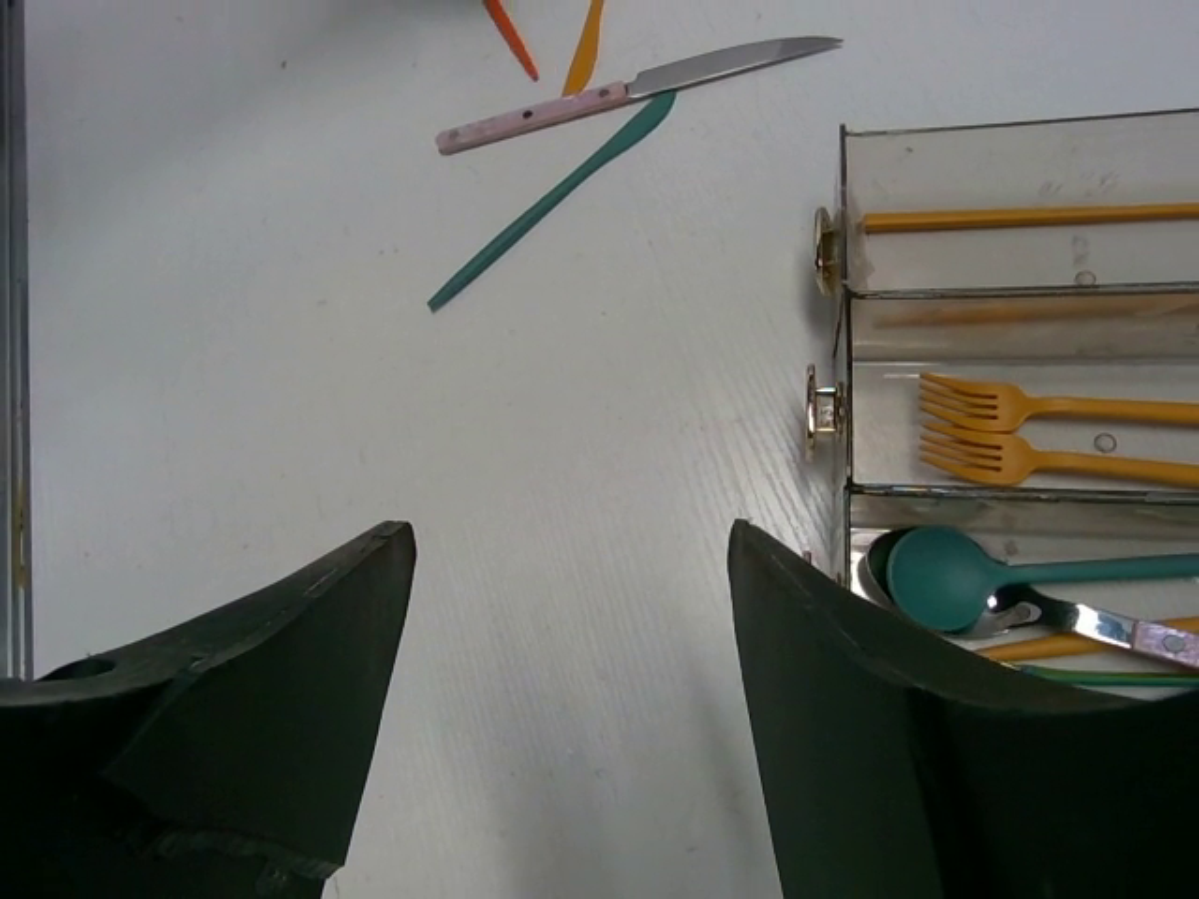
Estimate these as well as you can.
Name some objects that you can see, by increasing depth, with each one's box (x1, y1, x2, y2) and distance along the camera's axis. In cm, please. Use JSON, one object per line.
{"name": "orange plastic utensil", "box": [980, 616, 1199, 661], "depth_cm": 28.4}
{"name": "green utensil handle", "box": [1000, 554, 1199, 586], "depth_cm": 28.4}
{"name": "teal spoon", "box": [888, 526, 1199, 633], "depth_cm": 29.1}
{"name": "yellow fork", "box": [920, 421, 1199, 487], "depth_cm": 31.2}
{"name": "yellow fork", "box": [920, 373, 1199, 433], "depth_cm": 31.7}
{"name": "clear drawer organizer", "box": [804, 111, 1199, 618], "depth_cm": 32.5}
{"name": "teal spoon", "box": [427, 92, 674, 313], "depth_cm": 41.2}
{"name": "knife with pink handle", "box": [437, 37, 841, 155], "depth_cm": 41.4}
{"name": "orange plastic utensil", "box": [562, 0, 605, 96], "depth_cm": 43.9}

